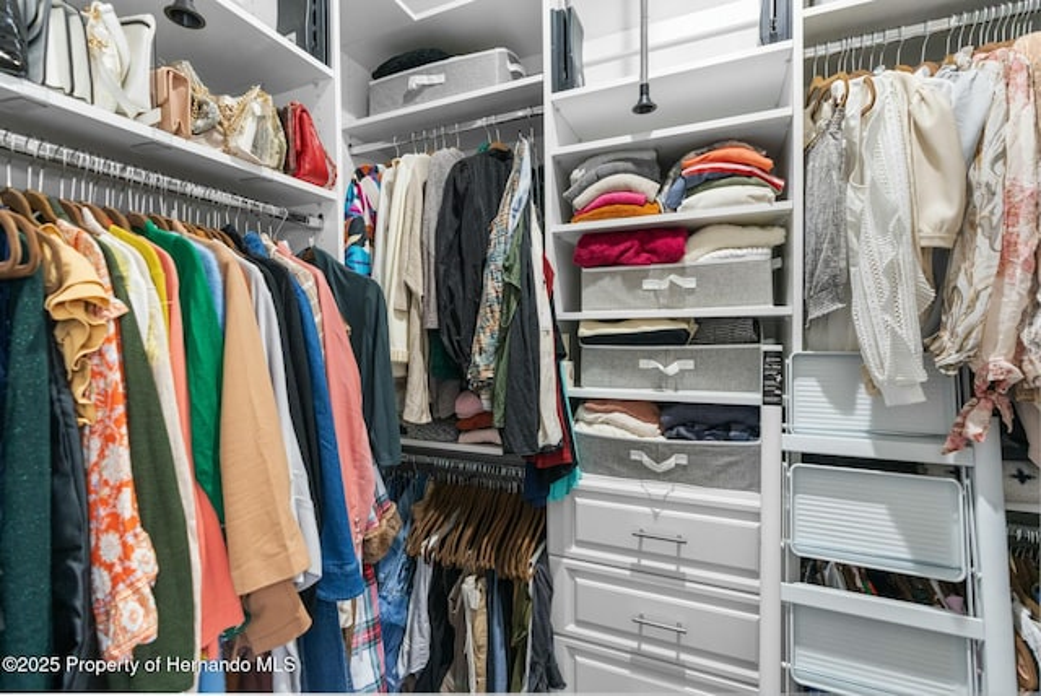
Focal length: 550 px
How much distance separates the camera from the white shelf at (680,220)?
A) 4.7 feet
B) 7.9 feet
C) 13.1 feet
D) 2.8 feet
A
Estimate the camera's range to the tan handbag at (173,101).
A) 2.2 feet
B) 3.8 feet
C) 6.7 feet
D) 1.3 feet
B
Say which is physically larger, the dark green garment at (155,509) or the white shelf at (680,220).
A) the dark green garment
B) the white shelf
A
